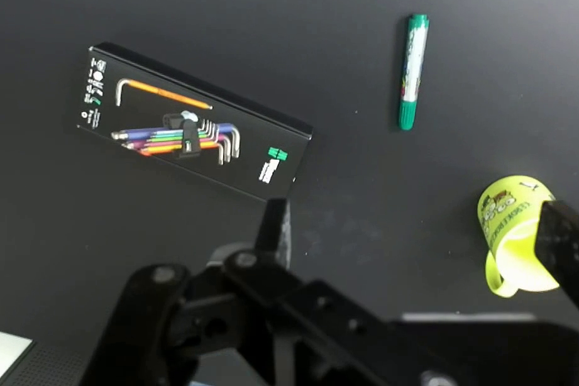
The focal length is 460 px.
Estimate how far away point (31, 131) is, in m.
0.547
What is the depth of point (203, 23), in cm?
48.2
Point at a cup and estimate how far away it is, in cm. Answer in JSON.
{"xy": [502, 209], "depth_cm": 48.1}
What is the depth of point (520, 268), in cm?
46.8
